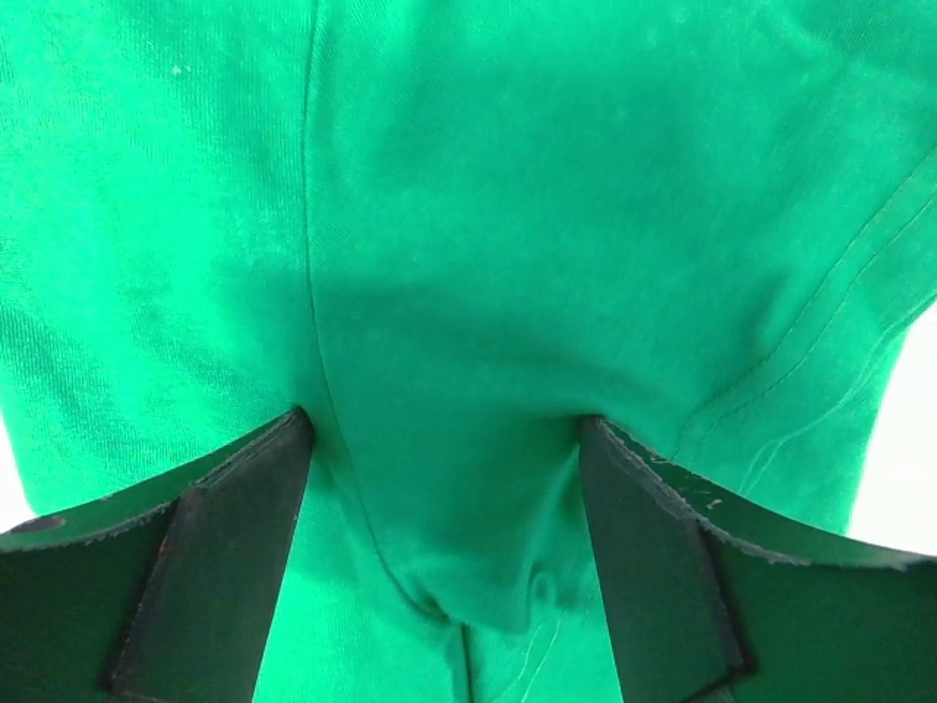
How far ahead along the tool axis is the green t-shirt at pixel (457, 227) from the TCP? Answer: about 0.021 m
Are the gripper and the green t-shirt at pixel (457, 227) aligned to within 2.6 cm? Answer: nope
